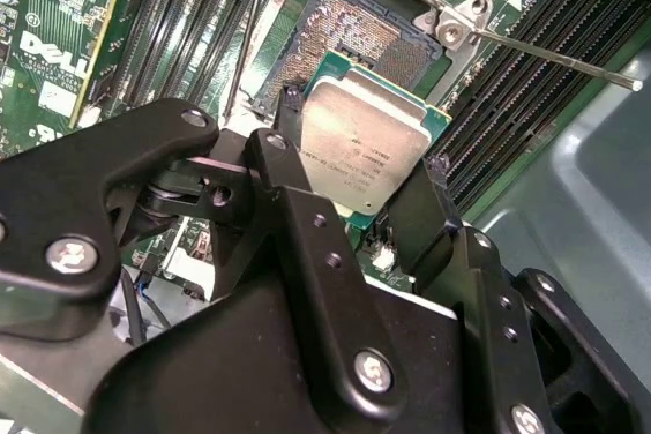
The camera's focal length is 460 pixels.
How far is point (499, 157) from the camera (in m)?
0.193
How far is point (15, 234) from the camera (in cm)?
6.0
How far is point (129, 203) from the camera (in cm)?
9.2
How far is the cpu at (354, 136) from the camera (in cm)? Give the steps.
Real size ≈ 4.1 cm
Edge pixels: (303, 107), (411, 169)
Size in pixels = √((411 - 303)² + (169 - 107)²) = 125 px
Depth = focal length · real size / size in pixels = 460 · 4.1 / 125 = 15.1 cm
